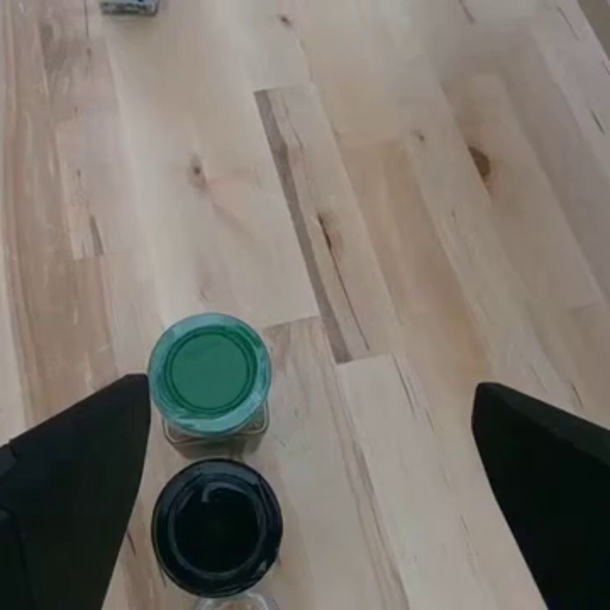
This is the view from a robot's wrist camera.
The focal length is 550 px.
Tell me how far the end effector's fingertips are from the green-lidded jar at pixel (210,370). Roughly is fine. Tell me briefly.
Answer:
Around 9 cm, I'd say.
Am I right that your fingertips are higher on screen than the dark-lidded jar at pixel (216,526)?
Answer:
Yes.
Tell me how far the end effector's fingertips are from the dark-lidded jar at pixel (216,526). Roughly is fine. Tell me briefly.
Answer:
Around 10 cm, I'd say.
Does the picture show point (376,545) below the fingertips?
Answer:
Yes.
